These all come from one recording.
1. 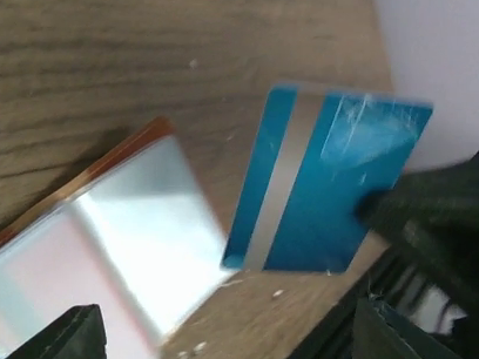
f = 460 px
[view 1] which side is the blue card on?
right

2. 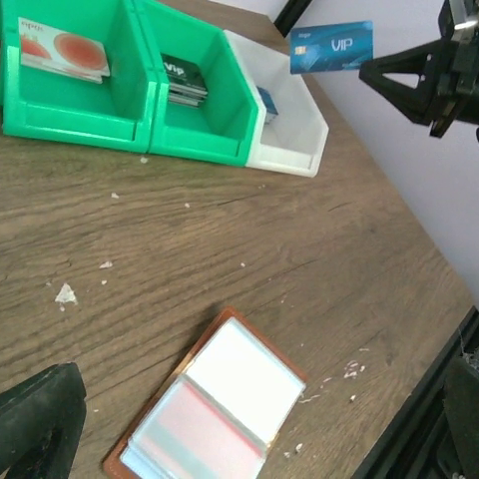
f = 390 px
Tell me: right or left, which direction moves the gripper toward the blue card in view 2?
right

